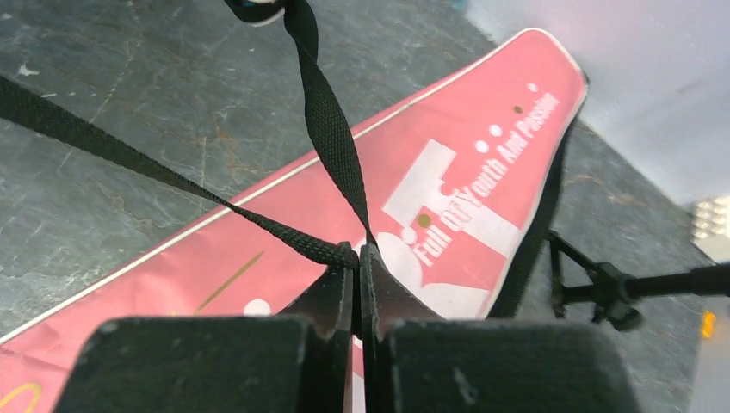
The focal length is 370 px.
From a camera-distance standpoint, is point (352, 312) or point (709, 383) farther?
point (709, 383)

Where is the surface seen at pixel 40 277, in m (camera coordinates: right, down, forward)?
(-0.195, 0.042, 0.223)

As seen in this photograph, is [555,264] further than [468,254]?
Yes

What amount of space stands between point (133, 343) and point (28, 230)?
0.271 metres

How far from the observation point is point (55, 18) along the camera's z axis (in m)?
0.275

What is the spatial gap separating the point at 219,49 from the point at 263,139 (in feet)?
0.294

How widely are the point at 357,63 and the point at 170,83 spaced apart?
164mm

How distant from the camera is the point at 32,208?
0.764ft

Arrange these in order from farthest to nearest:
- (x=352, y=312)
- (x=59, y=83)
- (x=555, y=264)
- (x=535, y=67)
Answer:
(x=535, y=67)
(x=555, y=264)
(x=59, y=83)
(x=352, y=312)

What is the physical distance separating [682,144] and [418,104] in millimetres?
317

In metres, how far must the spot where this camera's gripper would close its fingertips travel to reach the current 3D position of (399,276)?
0.123

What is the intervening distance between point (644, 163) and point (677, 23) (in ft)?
0.546

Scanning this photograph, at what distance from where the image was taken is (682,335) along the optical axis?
0.379m

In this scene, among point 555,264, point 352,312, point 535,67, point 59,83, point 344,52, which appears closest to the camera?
point 352,312

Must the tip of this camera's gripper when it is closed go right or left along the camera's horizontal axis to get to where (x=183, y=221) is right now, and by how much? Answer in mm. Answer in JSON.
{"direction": "left", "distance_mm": 124}

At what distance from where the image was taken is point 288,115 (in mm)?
312

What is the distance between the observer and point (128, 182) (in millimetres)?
255

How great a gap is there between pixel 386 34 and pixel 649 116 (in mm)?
307

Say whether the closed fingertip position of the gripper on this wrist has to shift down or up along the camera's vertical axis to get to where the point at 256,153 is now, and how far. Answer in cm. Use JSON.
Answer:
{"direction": "up", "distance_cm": 5.9}

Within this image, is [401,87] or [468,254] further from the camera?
[401,87]

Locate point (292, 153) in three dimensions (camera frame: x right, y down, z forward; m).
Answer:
(-0.058, -0.044, 0.302)

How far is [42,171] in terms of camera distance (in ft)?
0.791

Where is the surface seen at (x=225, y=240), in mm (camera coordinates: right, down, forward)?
(-91, 22, 246)

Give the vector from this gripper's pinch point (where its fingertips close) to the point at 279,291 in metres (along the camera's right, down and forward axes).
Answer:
(-0.053, 0.038, 0.093)

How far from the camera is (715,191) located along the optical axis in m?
0.428

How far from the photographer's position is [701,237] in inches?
16.84

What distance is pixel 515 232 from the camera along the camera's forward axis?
29.7cm
